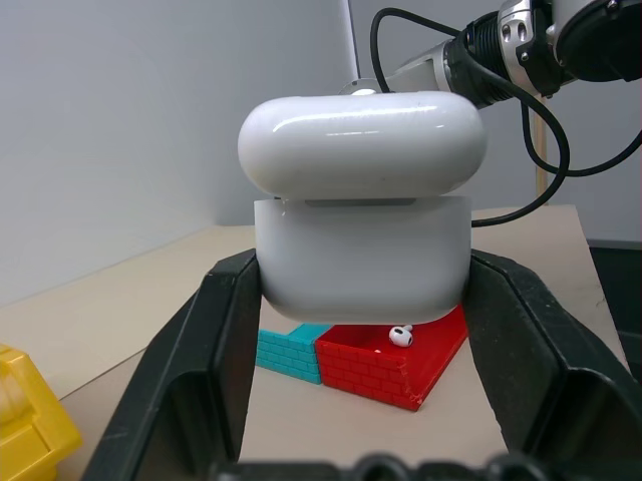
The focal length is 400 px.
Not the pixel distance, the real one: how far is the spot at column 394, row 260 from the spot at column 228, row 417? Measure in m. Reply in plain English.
Around 0.046 m.
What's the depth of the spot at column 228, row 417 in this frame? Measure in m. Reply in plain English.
I'd estimate 0.065 m.
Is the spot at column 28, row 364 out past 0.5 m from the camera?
no
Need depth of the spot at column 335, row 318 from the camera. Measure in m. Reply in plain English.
Looks like 0.092 m.
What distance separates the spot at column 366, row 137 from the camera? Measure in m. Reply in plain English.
Close to 0.073 m.
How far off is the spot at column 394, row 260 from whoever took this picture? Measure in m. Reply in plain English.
It's 0.087 m away.
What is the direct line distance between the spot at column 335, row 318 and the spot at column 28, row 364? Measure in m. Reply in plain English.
Somewhere around 0.213 m.
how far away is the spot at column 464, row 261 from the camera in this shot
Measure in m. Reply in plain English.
Looks like 0.088 m.
